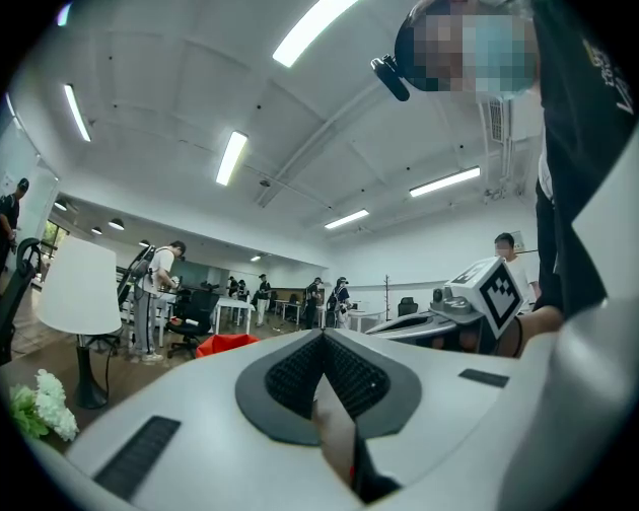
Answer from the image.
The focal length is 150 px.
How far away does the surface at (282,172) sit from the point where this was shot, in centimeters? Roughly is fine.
~282 centimeters
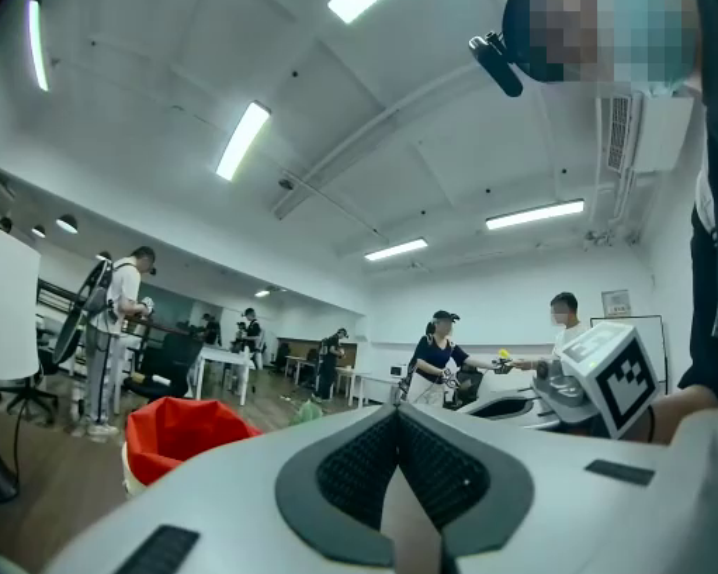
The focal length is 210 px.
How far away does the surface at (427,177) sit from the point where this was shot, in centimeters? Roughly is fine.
~272 centimeters
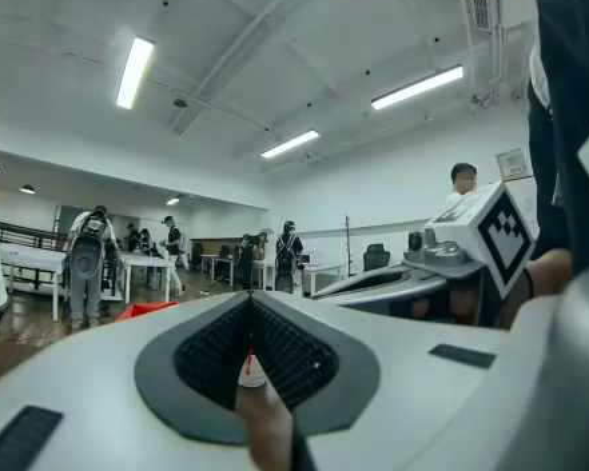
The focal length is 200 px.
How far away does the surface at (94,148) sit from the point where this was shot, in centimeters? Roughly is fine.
~210 centimeters
